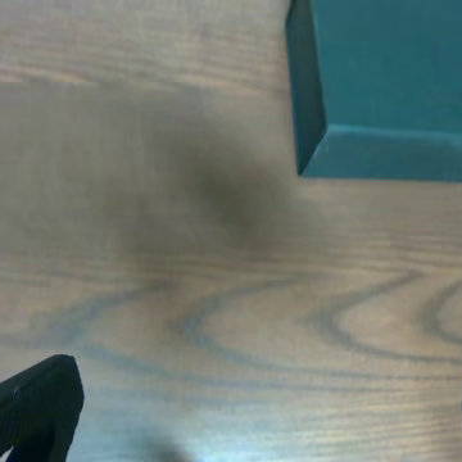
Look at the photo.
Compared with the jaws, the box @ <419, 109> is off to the right.
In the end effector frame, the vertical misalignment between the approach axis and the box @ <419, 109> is 0.6 in up.
